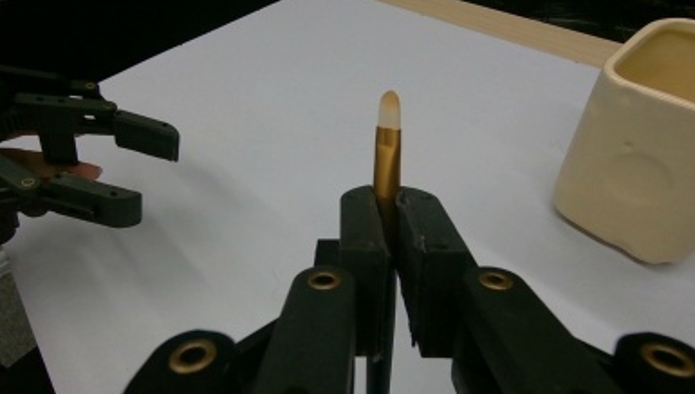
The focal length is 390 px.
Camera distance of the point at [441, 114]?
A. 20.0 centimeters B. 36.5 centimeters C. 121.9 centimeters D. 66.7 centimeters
B
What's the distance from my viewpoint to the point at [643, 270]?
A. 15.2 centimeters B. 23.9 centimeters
B
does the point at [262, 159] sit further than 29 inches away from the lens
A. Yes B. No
B
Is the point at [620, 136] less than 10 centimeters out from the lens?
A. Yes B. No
B
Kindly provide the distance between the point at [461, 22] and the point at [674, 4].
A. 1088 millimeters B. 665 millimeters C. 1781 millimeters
C
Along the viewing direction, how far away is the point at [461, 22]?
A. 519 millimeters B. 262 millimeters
A
